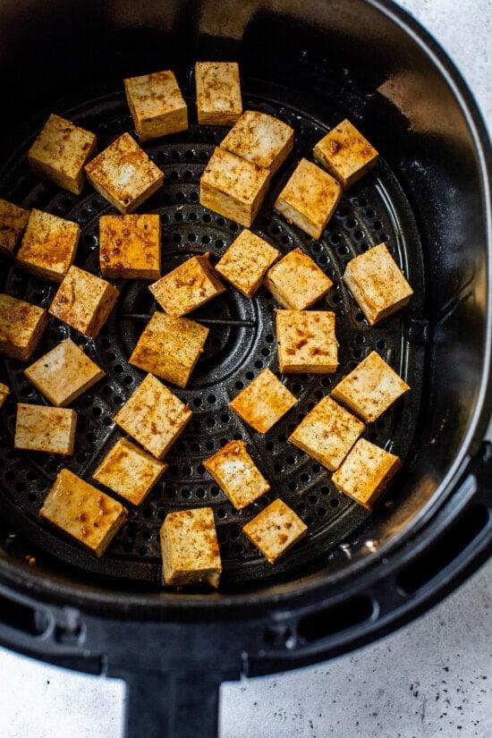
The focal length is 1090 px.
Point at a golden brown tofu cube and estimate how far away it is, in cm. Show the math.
Location: (83, 512)
Endpoints: (51, 487), (114, 536)
Span in pixels = sqrt((114 - 51)**2 + (536 - 487)**2) = 80 px
True span ~ 3.0 cm
Depth = focal length * true span / span in pixels = 1090 * 3.0 / 80 = 40.9 cm
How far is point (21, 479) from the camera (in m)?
0.425
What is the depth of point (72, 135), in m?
0.435
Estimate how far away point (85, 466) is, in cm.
42.9
